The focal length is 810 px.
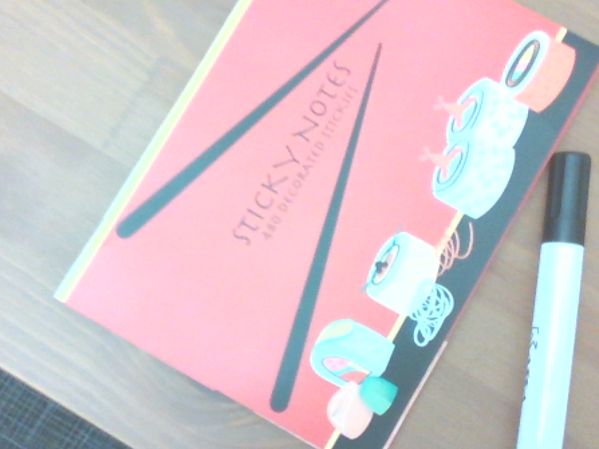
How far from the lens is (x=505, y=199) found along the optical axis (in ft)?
0.982

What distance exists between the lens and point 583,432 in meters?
0.301

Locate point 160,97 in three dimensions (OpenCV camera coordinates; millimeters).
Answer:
(-52, -48, 305)

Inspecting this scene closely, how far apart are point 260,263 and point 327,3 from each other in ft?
0.332

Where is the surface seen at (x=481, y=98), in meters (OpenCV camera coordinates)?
(0.067, -0.046, 0.305)

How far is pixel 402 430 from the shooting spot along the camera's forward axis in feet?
0.970

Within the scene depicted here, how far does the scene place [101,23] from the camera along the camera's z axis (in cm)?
30.8

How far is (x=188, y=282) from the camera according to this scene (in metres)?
0.289

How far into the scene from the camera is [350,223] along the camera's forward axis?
296 millimetres

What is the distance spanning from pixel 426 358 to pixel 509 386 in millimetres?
36

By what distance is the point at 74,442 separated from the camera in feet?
3.395

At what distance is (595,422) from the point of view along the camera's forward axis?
30.2cm

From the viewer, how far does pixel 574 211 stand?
29.8 centimetres

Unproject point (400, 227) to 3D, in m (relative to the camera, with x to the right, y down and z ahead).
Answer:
(0.037, 0.001, 0.297)

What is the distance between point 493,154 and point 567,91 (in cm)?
3.6

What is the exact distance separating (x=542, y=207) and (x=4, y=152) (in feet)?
0.661

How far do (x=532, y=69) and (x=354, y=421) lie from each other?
0.475ft

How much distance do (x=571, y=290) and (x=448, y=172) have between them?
0.060m
